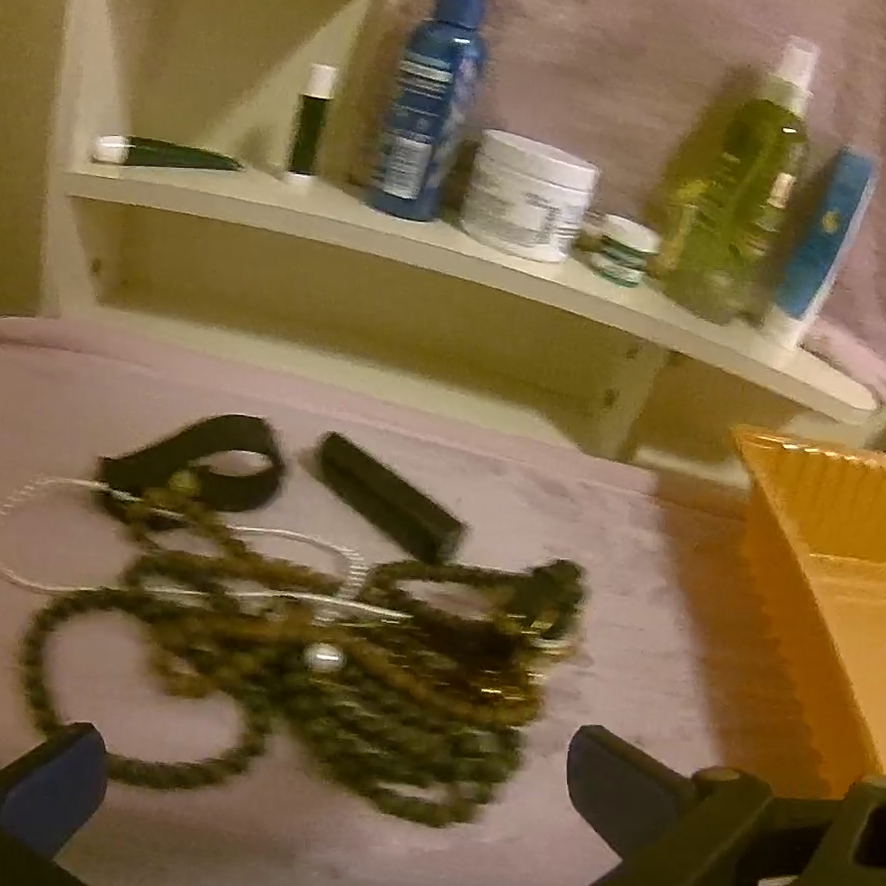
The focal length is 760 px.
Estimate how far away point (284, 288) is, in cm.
43.7
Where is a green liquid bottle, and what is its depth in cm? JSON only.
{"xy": [742, 182], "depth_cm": 31.5}
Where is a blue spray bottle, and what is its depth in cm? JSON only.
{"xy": [434, 92], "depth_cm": 30.3}
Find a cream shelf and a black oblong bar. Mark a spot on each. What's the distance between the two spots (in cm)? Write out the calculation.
Cream shelf: at (459, 266), depth ≈ 33.1 cm
Black oblong bar: at (394, 510), depth ≈ 30.2 cm
Offset in the image plane ≈ 12.1 cm
Depth offset = 33.1 − 30.2 = 2.9 cm
Distance = √(offset in the image plane² + depth offset²) = √(12.1² + 2.9²) = 12.4 cm
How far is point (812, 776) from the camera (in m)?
0.26
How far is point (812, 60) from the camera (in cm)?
26.8
